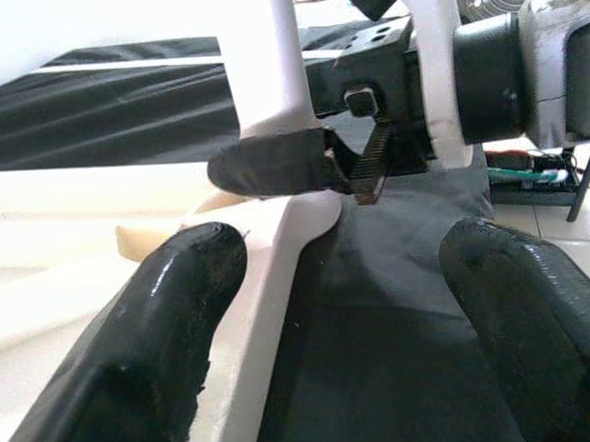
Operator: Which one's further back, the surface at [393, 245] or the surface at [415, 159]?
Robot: That's the surface at [393, 245].
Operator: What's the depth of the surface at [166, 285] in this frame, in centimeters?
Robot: Somewhere near 6.8 centimeters.
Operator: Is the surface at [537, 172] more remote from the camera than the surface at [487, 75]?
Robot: Yes
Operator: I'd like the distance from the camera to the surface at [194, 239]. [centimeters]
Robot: Roughly 8.4 centimeters.
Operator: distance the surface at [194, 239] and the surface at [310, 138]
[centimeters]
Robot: I'd say 7.1 centimeters.
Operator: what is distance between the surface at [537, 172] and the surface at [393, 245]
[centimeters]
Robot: Approximately 80.6 centimeters.
